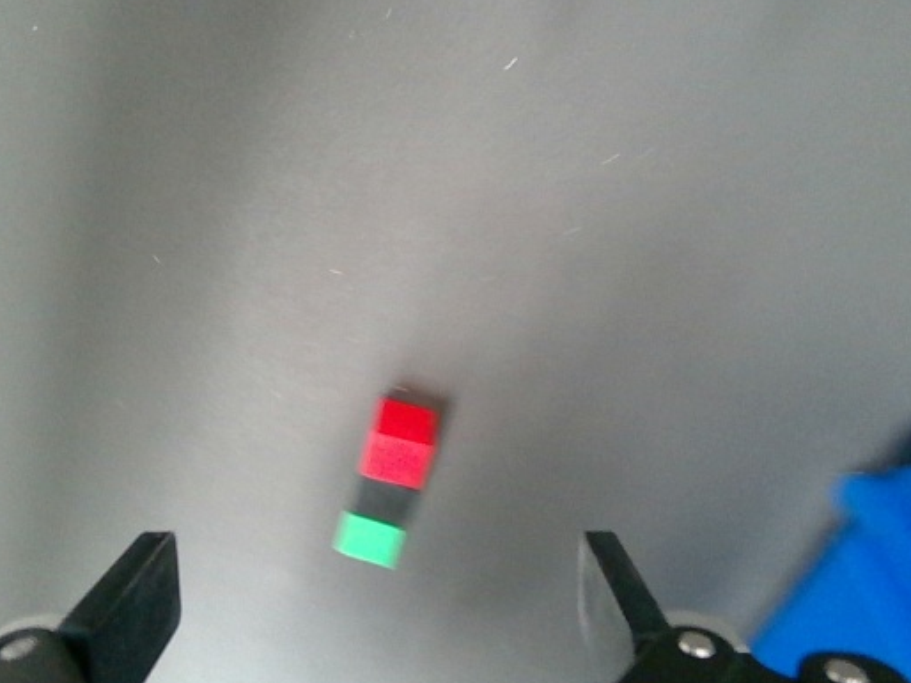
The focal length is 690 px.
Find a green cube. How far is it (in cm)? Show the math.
Position in the image: (373, 541)
Edge pixels: (339, 531), (400, 550)
Size in pixels = √((400 - 339)² + (550 - 531)²) = 64 px
Actual size ≈ 3.8 cm
Distance from the camera = focal length × actual size / size in pixels = 690 × 3.8 / 64 = 41.0 cm
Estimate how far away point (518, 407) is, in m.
0.415
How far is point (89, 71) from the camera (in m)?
0.356
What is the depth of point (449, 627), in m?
0.481
